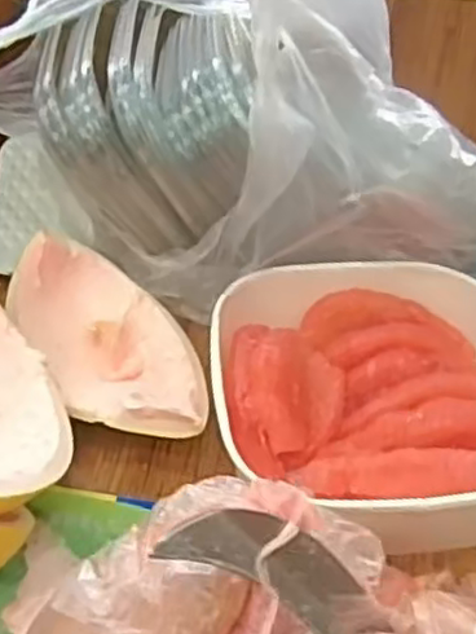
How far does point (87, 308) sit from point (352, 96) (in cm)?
20.3

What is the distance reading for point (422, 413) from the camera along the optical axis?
41.7cm

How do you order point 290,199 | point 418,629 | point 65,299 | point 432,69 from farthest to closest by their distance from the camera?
point 432,69 → point 65,299 → point 290,199 → point 418,629

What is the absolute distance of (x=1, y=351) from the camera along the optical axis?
42.5 centimetres

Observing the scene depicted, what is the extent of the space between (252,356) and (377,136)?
0.127 metres

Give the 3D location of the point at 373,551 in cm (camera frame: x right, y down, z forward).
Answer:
(3.9, 6.7, 24.7)

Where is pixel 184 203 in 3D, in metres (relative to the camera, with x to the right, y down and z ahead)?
(-0.031, -0.066, 0.482)

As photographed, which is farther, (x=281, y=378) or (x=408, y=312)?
(x=408, y=312)

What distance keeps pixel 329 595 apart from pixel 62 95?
12.91 inches

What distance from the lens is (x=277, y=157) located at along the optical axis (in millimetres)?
419

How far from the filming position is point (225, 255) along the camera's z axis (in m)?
0.484

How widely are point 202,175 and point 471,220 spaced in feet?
0.493

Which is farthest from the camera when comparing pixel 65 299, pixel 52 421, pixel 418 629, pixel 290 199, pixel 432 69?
pixel 432 69

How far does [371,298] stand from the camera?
49.4 centimetres

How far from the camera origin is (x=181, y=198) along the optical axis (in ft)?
1.576

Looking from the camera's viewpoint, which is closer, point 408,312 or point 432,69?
point 408,312

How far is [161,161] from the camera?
47.0 centimetres

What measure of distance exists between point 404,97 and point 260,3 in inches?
4.42

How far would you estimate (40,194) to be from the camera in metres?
0.557

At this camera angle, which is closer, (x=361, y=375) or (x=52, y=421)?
(x=52, y=421)

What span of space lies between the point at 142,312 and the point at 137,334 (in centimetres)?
1.4

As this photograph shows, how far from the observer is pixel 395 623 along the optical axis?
0.234 m

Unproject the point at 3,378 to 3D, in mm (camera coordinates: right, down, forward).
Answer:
(-115, 29, 421)
